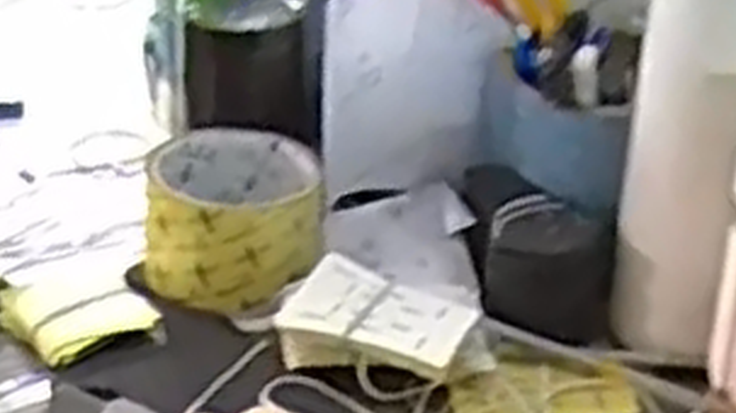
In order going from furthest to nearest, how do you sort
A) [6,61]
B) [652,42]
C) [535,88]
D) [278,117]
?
1. [6,61]
2. [278,117]
3. [535,88]
4. [652,42]

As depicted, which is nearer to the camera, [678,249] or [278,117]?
[678,249]

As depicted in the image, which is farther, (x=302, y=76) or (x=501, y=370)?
(x=302, y=76)

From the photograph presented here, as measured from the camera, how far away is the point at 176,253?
70.1cm

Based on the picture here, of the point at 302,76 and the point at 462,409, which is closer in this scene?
the point at 462,409

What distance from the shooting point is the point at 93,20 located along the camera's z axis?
1019 millimetres

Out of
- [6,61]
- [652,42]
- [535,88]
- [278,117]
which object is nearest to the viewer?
[652,42]

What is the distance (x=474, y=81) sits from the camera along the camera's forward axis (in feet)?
2.481

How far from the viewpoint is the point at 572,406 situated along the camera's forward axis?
65.3 centimetres

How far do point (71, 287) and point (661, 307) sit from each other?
0.950ft

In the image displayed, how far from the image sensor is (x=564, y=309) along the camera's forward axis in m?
0.678

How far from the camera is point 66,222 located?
2.573 ft

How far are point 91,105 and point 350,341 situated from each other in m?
0.303

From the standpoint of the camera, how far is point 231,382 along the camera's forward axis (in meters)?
0.652

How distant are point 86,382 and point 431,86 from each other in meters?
0.228

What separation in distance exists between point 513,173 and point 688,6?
0.471ft

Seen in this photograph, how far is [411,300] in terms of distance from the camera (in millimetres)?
673

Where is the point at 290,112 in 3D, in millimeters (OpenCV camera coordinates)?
(-40, -49, 761)

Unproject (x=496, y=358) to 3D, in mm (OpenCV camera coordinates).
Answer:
(58, 69, 675)

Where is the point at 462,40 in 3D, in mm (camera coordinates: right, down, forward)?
(48, -84, 741)

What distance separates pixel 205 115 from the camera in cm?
76.8

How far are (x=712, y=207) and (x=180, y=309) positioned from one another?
25.6 centimetres

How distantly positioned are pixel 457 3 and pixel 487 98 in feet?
0.178
